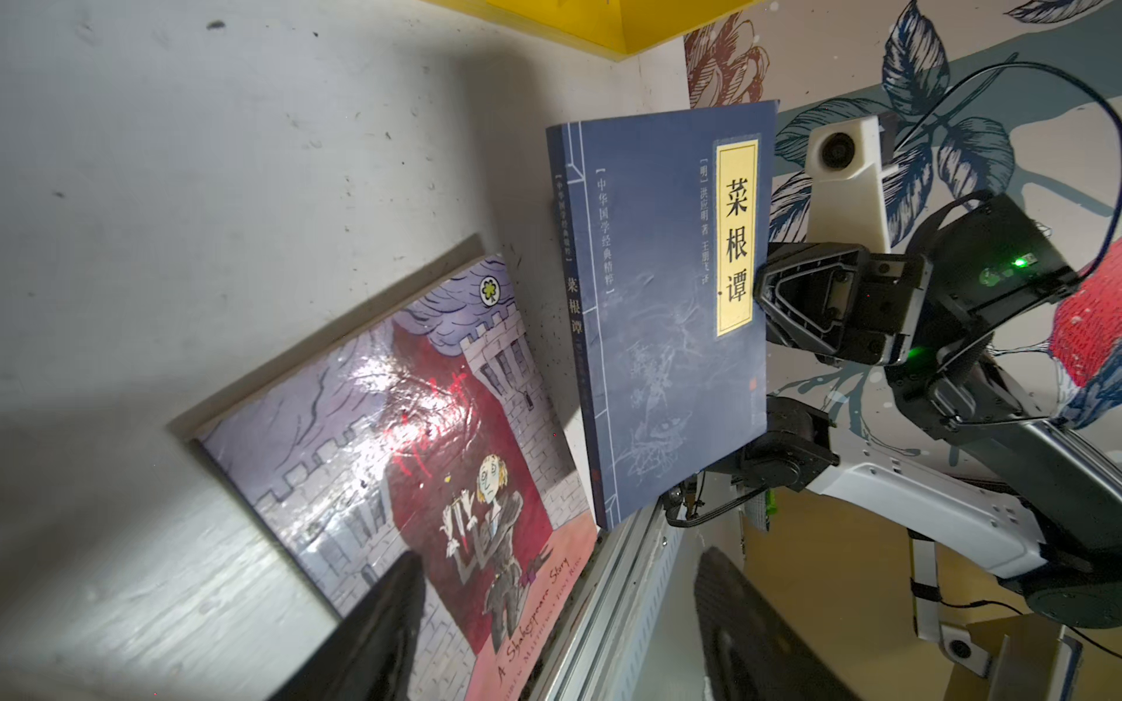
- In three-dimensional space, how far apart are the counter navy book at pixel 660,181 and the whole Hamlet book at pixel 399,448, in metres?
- 0.155 metres.
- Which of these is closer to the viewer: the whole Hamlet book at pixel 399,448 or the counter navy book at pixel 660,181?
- The whole Hamlet book.
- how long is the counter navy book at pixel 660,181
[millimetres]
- 187 millimetres.
